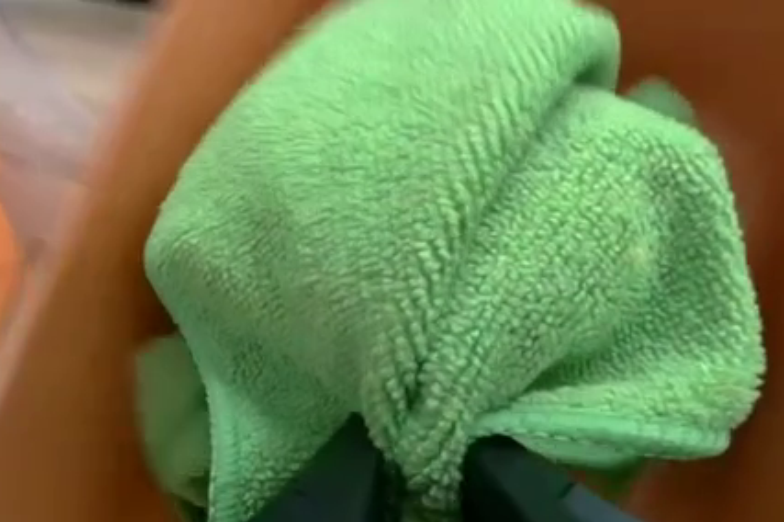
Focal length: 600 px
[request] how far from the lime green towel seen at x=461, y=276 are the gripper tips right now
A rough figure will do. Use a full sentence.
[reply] Distance from the claw tips to the lime green towel seen at x=461, y=276 is estimated at 3cm.
